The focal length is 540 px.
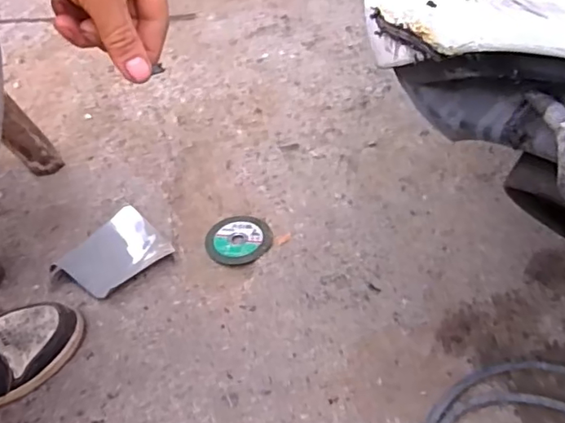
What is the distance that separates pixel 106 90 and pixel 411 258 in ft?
1.944

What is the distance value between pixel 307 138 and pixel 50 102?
457 millimetres

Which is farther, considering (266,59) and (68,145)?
(266,59)

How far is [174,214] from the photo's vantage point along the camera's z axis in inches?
28.73

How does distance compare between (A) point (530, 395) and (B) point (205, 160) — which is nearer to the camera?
(A) point (530, 395)

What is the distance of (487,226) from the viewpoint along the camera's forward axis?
0.721 metres

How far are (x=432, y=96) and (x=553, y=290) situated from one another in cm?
40.0

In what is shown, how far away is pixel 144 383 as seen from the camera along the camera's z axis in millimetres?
561

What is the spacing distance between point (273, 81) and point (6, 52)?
52.6 centimetres

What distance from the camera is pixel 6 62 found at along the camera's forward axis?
99.7 cm

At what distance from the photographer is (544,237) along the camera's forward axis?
70.3cm

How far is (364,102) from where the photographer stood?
91.1cm

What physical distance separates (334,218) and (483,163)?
0.249m

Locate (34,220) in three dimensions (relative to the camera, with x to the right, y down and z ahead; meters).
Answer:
(-0.338, 0.012, 0.714)

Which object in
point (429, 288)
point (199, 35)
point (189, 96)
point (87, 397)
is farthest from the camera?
point (199, 35)

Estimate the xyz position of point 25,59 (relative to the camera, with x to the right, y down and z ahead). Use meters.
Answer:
(-0.489, -0.289, 1.011)

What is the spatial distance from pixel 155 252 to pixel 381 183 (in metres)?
0.338

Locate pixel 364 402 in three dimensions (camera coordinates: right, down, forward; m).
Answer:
(0.084, 0.199, 0.560)

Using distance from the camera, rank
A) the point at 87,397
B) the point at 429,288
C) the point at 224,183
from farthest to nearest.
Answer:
the point at 224,183 > the point at 429,288 > the point at 87,397

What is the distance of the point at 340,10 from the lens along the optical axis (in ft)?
3.690

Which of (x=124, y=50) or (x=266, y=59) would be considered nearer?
(x=124, y=50)

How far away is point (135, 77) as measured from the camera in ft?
1.189

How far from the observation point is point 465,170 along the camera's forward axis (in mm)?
810
